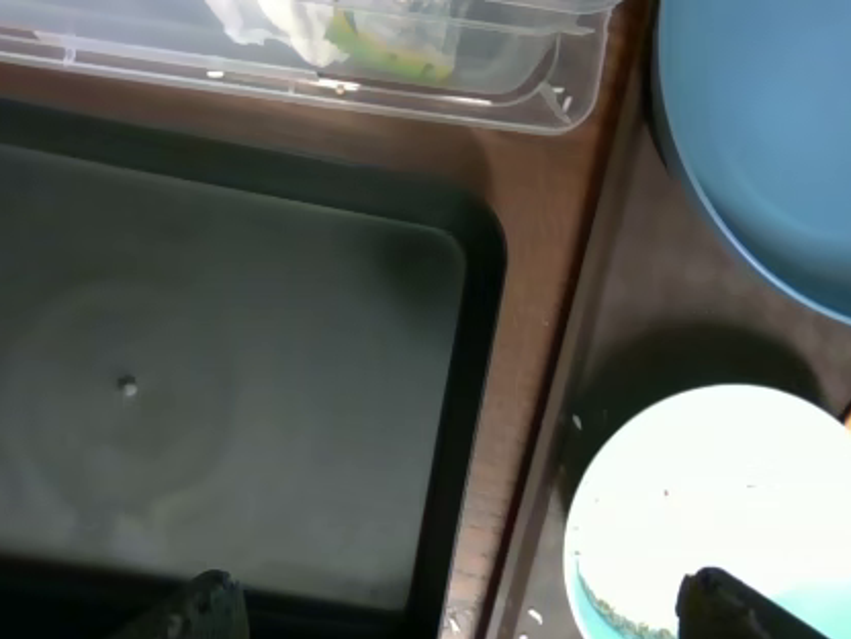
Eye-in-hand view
- With 20 inches more along my pointing direction, would I still be short of the brown tray @ (682, 320)?
= No
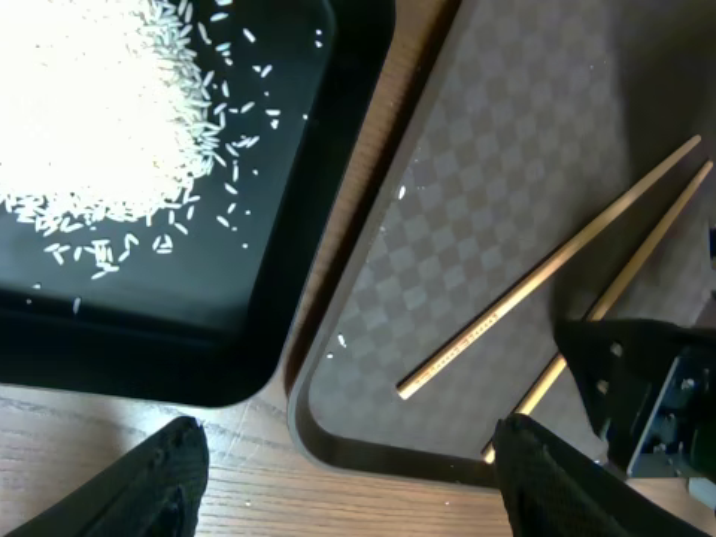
- With 2.7 inches more along my pointing direction, would I still be short of the black tray @ (172, 337)?
= Yes
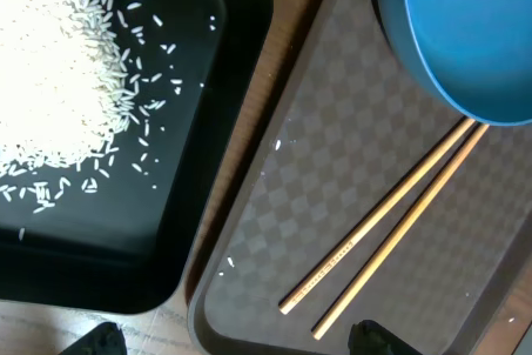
- With 10 inches more along my pointing direction, would I still be short of the brown tray @ (357, 122)?
= No
